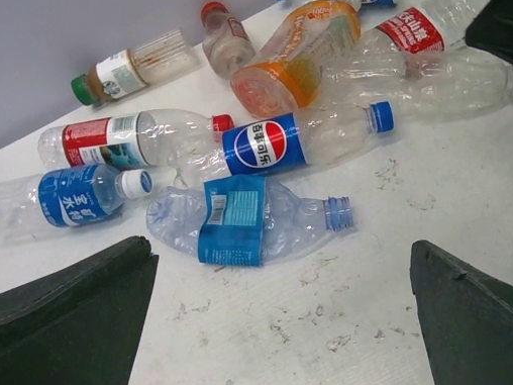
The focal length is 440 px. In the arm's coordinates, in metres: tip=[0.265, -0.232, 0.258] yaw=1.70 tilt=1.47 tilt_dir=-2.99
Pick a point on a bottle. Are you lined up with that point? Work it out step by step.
Bottle: pixel (69, 197)
Spot straight below the gripper: (361, 382)
Gap right in the image ≈ -0.292 m
Gap up in the image ≈ 0.186 m
Image right, in the arm's axes = (cos(yaw), sin(yaw)) = (cos(1.70), sin(1.70)) = (-0.129, 0.992)
Image up, in the arm's axes = (-sin(yaw), cos(yaw)) = (-0.992, -0.129)
Move = gap right × image right + gap up × image up = -0.292 × (-0.129, 0.992) + 0.186 × (-0.992, -0.129) = (-0.147, -0.314) m
Target = tip + move = (0.265, -0.232) + (-0.147, -0.314) = (0.118, -0.546) m
Distance to move = √((-0.147)² + (-0.314)²) = 0.347 m
Lined up (within 0.02 m)? 0.347 ≥ 0.02, so no
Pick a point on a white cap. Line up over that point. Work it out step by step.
White cap: pixel (134, 182)
Spot straight below the gripper: (361, 382)
Gap right in the image ≈ -0.226 m
Gap up in the image ≈ 0.204 m
Image right, in the arm's axes = (cos(yaw), sin(yaw)) = (cos(1.70), sin(1.70)) = (-0.129, 0.992)
Image up, in the arm's axes = (-sin(yaw), cos(yaw)) = (-0.992, -0.129)
Move = gap right × image right + gap up × image up = -0.226 × (-0.129, 0.992) + 0.204 × (-0.992, -0.129) = (-0.173, -0.251) m
Target = tip + move = (0.265, -0.232) + (-0.173, -0.251) = (0.092, -0.483) m
Distance to move = √((-0.173)² + (-0.251)²) = 0.305 m
Lined up before moving (within 0.02 m)? 0.305 ≥ 0.02, so no
